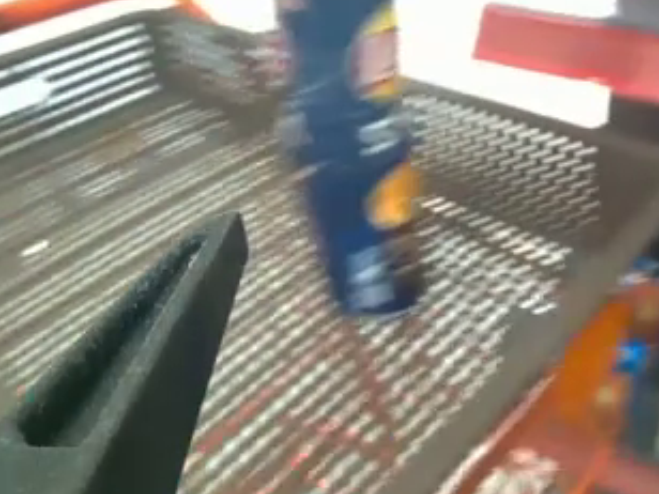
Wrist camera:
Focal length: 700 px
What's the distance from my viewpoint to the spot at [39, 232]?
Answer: 55.2 centimeters
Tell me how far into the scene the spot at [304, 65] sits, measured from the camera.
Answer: 33.4 centimeters
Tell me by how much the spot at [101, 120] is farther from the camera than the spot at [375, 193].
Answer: 30.3 centimeters
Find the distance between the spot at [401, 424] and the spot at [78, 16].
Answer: 51.0 centimeters
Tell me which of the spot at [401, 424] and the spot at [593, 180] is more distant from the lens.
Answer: the spot at [593, 180]
